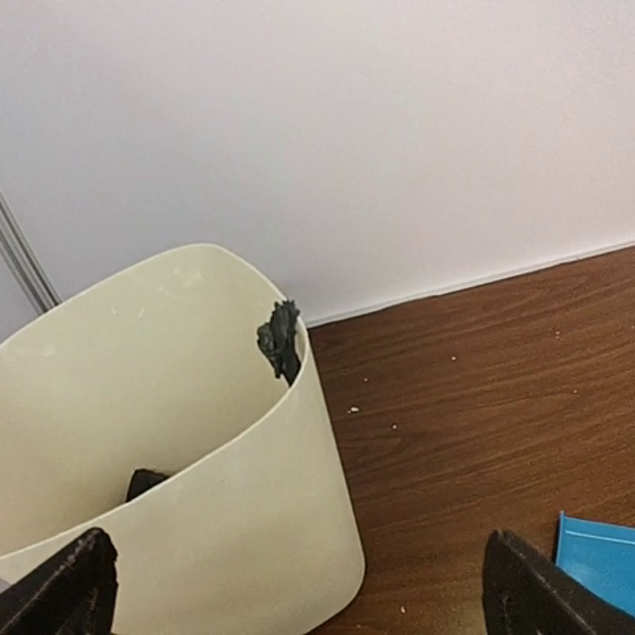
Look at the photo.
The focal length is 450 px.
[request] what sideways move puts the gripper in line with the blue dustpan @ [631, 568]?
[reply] It comes to 11.0 in to the right.
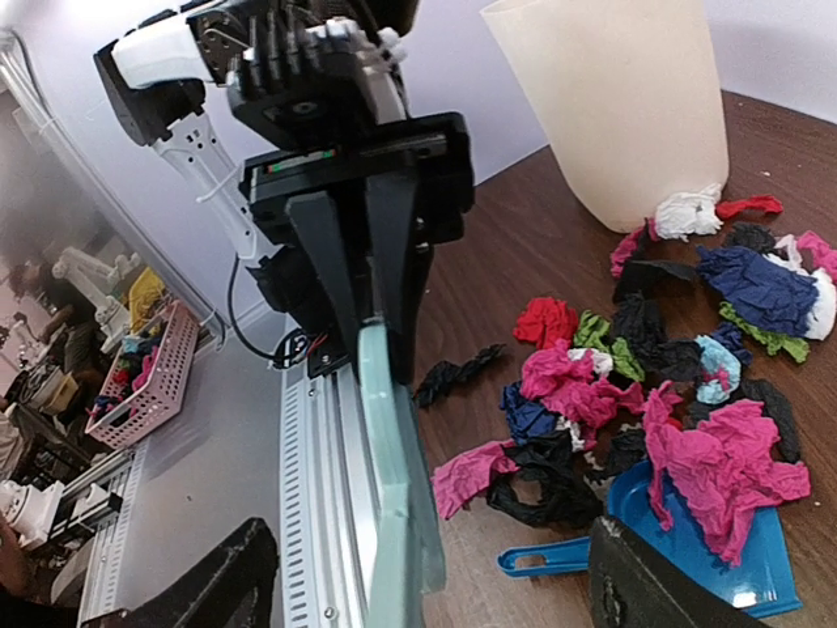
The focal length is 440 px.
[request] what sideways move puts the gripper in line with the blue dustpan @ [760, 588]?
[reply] It comes to 7.7 in to the right.
